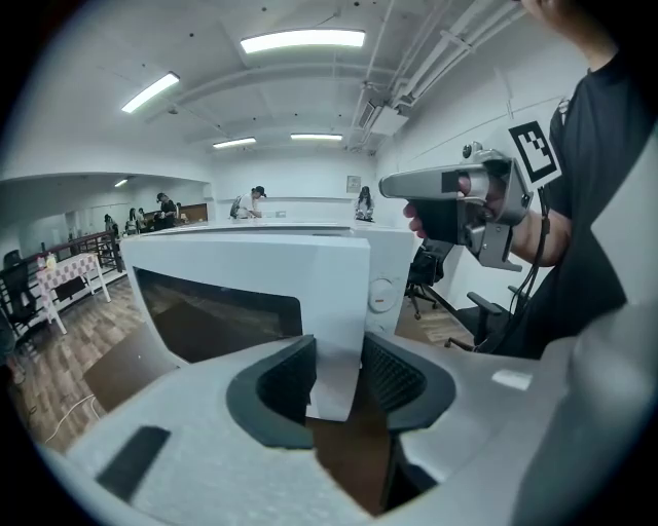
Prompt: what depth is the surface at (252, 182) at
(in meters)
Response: 4.764

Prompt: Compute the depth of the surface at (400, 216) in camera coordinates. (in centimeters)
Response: 330.8

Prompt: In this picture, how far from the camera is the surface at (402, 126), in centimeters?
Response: 264.4

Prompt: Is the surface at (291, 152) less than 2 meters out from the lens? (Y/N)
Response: N.

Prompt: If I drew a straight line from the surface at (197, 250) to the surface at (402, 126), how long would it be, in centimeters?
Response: 416.5

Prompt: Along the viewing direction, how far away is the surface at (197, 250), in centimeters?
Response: 7.2

